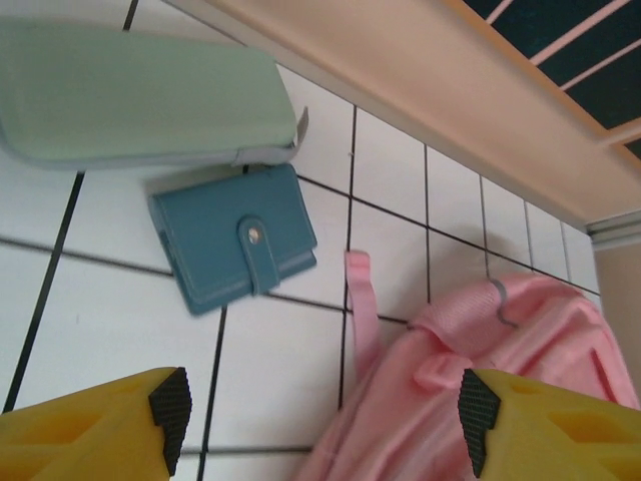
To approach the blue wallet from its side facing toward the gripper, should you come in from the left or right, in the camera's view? right
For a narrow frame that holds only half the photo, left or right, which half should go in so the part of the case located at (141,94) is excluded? right
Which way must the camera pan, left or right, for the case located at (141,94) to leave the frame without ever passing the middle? right
